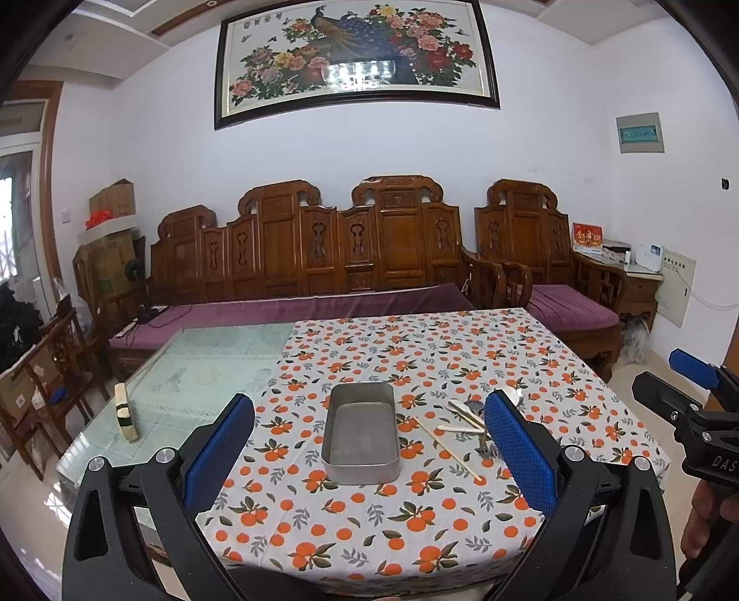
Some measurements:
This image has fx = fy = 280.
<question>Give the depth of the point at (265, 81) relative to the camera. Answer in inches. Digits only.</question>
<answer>48.9</answer>
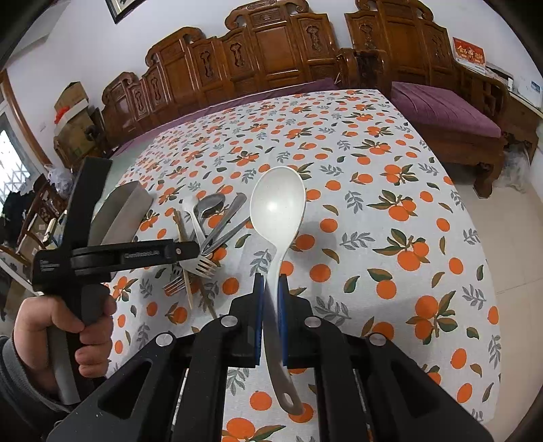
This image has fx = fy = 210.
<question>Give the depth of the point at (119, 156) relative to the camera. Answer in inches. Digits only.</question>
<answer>32.2</answer>
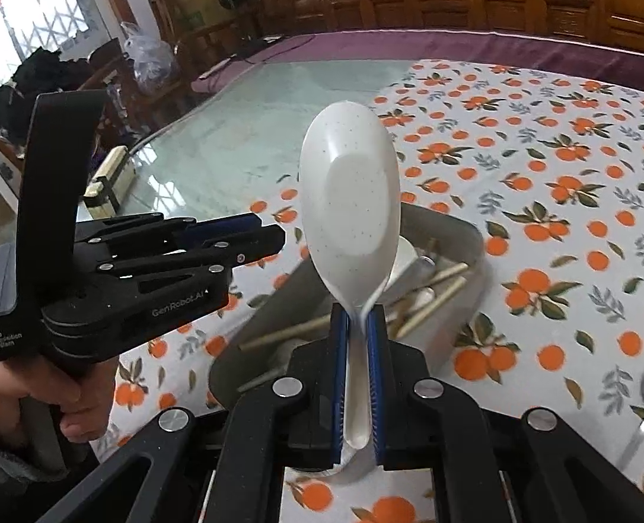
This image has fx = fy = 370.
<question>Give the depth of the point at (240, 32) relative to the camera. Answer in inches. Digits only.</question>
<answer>63.5</answer>
